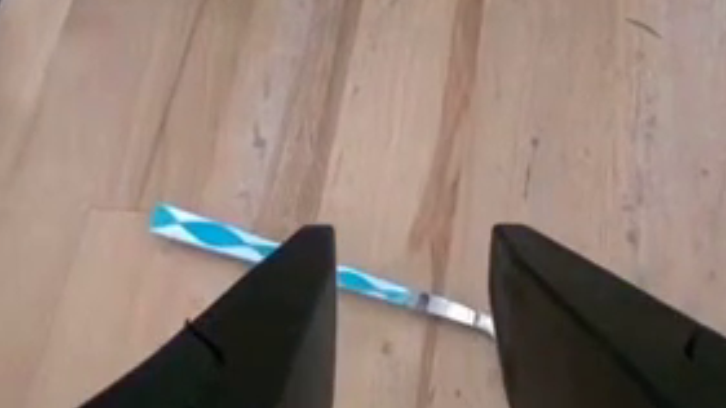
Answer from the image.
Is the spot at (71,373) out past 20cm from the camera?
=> yep
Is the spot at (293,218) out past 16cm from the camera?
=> yep
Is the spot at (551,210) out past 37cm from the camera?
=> nope
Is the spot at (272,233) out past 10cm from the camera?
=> yep
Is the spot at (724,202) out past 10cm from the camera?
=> yep
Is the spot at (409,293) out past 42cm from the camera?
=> nope
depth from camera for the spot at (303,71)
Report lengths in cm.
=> 31.3
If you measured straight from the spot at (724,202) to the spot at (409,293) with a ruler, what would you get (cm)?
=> 9.8
